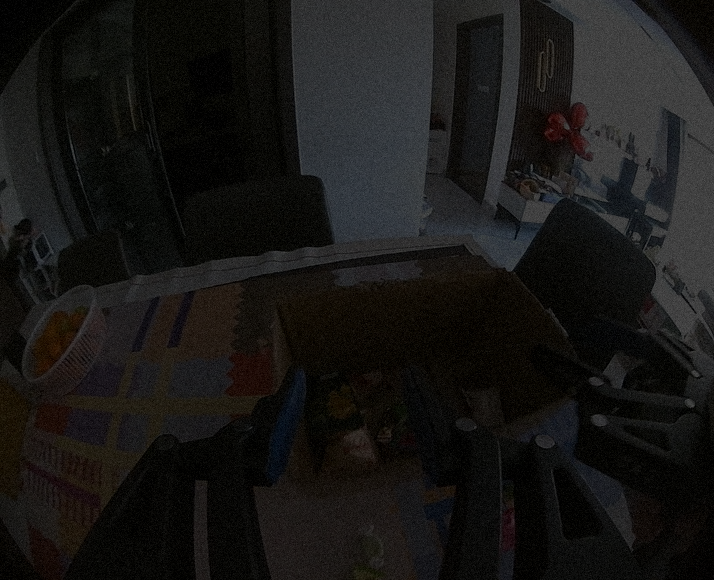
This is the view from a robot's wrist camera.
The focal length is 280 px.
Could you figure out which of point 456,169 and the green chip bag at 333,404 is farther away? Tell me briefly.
Point 456,169, by depth.
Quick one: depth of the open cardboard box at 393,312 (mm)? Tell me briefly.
Approximately 254 millimeters.
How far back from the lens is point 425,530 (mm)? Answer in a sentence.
Its depth is about 196 millimeters.
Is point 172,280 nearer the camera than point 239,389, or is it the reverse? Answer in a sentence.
That would be point 239,389.
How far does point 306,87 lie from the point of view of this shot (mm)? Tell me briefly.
Somewhere near 845 millimeters.
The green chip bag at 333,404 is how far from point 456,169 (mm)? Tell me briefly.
Around 3561 millimeters.
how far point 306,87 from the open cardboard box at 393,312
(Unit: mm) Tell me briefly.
Roughly 1087 millimeters in a straight line.
